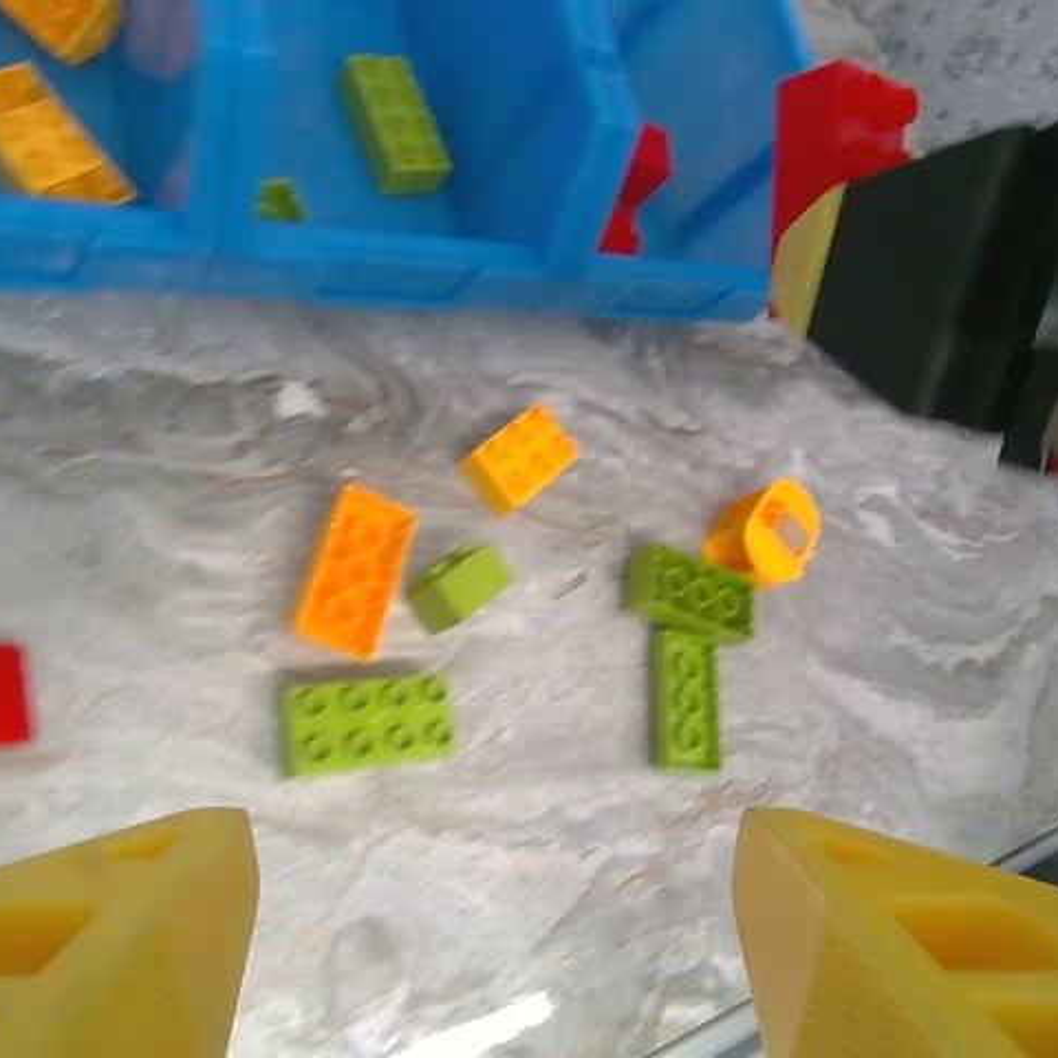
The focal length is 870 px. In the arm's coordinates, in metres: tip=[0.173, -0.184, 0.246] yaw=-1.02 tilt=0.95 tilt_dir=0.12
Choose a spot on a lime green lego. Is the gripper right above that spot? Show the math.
Lime green lego: at (406, 153)
Where the gripper would land: (142, 871)
Offset right in the image ≈ 0.069 m
Offset up in the image ≈ 0.313 m
Image right, in the arm's axes = (cos(yaw), sin(yaw)) = (cos(-1.02), sin(-1.02)) = (0.523, -0.852)
Image up, in the arm's axes = (-sin(yaw), cos(yaw)) = (0.852, 0.523)
Move = offset right × image right + offset up × image up = 0.069 × (0.523, -0.852) + 0.313 × (0.852, 0.523) = (0.303, 0.105) m
Target = tip + move = (0.173, -0.184) + (0.303, 0.105) = (0.476, -0.079) m
Length of the move = √(0.303² + 0.105²) = 0.321 m
Lined up (within 0.02 m)? 0.321 ≥ 0.02, so no
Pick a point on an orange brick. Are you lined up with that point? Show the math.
Orange brick: at (362, 556)
Where the gripper would land: (142, 871)
Offset right in the image ≈ 0.062 m
Offset up in the image ≈ 0.113 m
Image right, in the arm's axes = (cos(yaw), sin(yaw)) = (cos(-1.02), sin(-1.02)) = (0.523, -0.852)
Image up, in the arm's axes = (-sin(yaw), cos(yaw)) = (0.852, 0.523)
Move = offset right × image right + offset up × image up = 0.062 × (0.523, -0.852) + 0.113 × (0.852, 0.523) = (0.129, 0.006) m
Target = tip + move = (0.173, -0.184) + (0.129, 0.006) = (0.302, -0.178) m
Length of the move = √(0.129² + 0.006²) = 0.129 m
Lined up (within 0.02 m)? 0.129 ≥ 0.02, so no
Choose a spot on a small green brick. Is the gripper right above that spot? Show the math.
Small green brick: at (684, 594)
Where the gripper would land: (142, 871)
Offset right in the image ≈ 0.225 m
Offset up in the image ≈ 0.124 m
Image right, in the arm's axes = (cos(yaw), sin(yaw)) = (cos(-1.02), sin(-1.02)) = (0.523, -0.852)
Image up, in the arm's axes = (-sin(yaw), cos(yaw)) = (0.852, 0.523)
Move = offset right × image right + offset up × image up = 0.225 × (0.523, -0.852) + 0.124 × (0.852, 0.523) = (0.223, -0.127) m
Target = tip + move = (0.173, -0.184) + (0.223, -0.127) = (0.396, -0.311) m
Length of the move = √(0.223² + (-0.127)²) = 0.257 m
Lined up (within 0.02 m)? 0.257 ≥ 0.02, so no
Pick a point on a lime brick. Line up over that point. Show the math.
Lime brick: at (684, 660)
Where the gripper would land: (142, 871)
Offset right in the image ≈ 0.231 m
Offset up in the image ≈ 0.095 m
Image right, in the arm's axes = (cos(yaw), sin(yaw)) = (cos(-1.02), sin(-1.02)) = (0.523, -0.852)
Image up, in the arm's axes = (-sin(yaw), cos(yaw)) = (0.852, 0.523)
Move = offset right × image right + offset up × image up = 0.231 × (0.523, -0.852) + 0.095 × (0.852, 0.523) = (0.202, -0.147) m
Target = tip + move = (0.173, -0.184) + (0.202, -0.147) = (0.375, -0.331) m
Length of the move = √(0.202² + (-0.147)²) = 0.250 m
Lined up before the move (within 0.02 m)? 0.250 ≥ 0.02, so no
